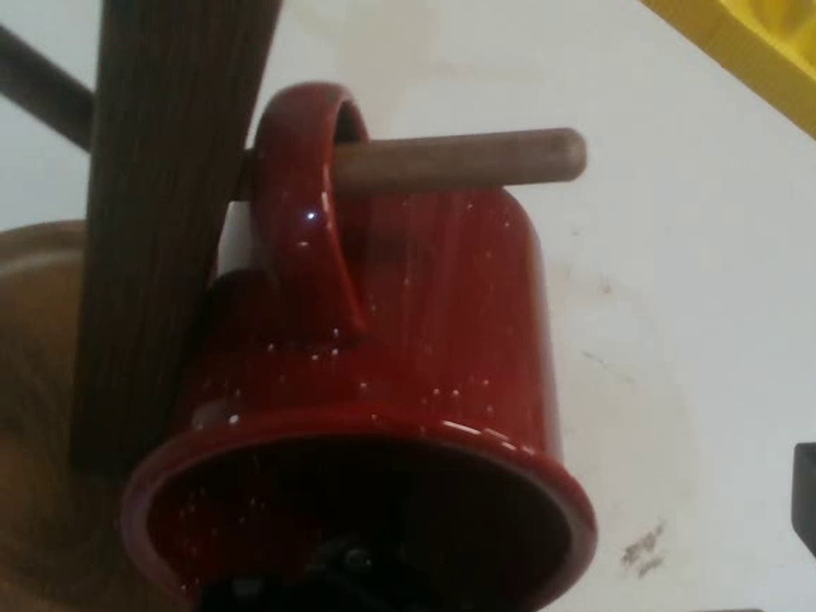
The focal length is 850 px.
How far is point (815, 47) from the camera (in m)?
0.77
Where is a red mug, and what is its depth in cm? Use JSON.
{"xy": [368, 395], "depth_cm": 15.8}
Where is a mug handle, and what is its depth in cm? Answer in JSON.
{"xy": [312, 116], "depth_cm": 16.0}
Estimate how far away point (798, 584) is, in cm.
33.3
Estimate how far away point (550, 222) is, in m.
0.39
